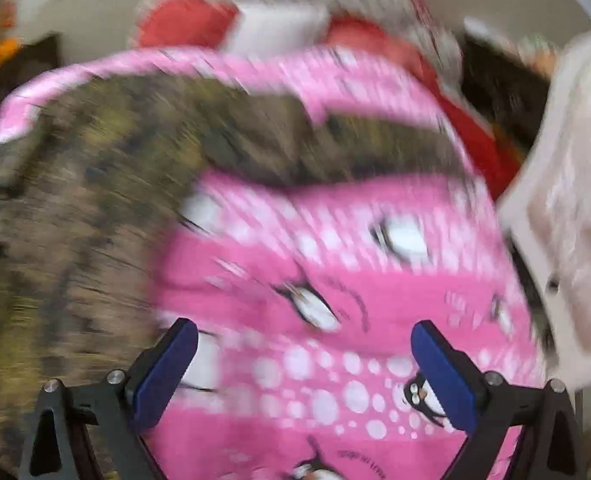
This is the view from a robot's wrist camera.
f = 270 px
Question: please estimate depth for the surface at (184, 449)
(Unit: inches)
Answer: Approx. 4.1 inches

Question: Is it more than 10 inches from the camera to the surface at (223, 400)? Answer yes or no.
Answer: No

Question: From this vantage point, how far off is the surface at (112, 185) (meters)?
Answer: Approx. 0.233 meters

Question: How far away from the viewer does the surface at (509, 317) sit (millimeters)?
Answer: Approx. 170 millimeters

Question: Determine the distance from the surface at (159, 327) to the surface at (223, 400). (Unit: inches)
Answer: Approx. 2.4 inches

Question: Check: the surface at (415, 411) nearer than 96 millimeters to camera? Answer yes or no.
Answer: No

